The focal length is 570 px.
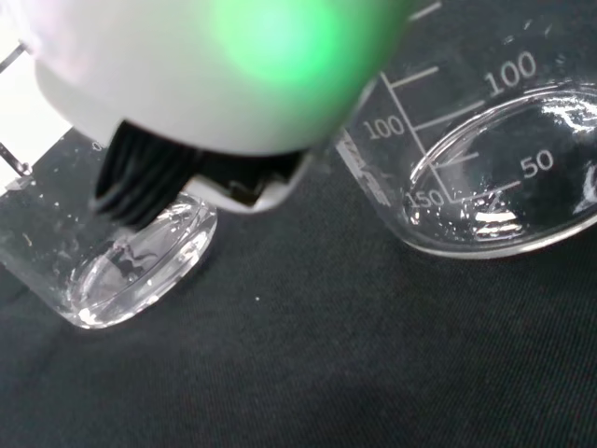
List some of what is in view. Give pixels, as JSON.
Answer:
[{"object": "held beaker", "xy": [131, 266]}]

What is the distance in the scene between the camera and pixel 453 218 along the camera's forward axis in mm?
124

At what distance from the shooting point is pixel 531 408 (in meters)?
0.090

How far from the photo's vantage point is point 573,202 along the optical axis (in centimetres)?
11.4

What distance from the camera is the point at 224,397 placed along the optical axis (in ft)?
0.426

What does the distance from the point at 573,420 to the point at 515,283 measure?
0.031 m

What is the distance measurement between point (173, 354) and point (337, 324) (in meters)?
0.051

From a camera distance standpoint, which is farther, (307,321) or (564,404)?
(307,321)

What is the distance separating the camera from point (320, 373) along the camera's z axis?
4.69 inches

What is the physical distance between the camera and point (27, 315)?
22.9cm

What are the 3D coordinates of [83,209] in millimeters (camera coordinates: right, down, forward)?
(-74, -5, 196)

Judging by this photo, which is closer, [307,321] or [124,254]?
[307,321]

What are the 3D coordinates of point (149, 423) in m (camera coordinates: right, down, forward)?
(-0.036, 0.047, 0.137)

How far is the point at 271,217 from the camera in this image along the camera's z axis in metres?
0.183

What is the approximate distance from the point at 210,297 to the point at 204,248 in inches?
1.13

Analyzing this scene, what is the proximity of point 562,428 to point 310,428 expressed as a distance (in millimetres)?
45

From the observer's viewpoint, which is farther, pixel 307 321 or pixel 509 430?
pixel 307 321

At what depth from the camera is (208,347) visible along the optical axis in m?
0.148
